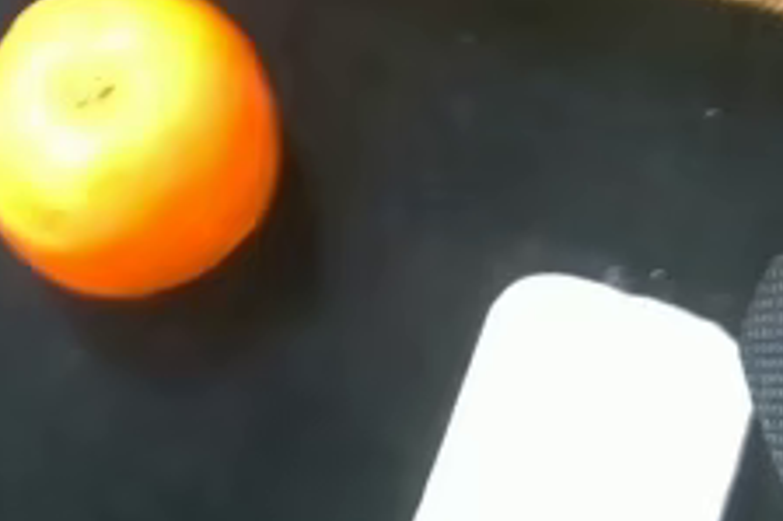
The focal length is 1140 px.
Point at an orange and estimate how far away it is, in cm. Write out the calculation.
Position in the image: (120, 127)
Opposite edges: (13, 25), (235, 247)
Span in the image = sqrt((235 - 13)**2 + (247 - 25)**2) = 314 px
Real span ~ 7.3 cm
Distance from the camera = focal length * real span / span in the image = 1140 * 7.3 / 314 = 26.5 cm
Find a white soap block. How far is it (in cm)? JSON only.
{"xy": [592, 442], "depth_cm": 25.0}
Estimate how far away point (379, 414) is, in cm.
27.1
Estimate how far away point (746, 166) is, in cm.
27.0
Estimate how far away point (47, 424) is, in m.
0.29
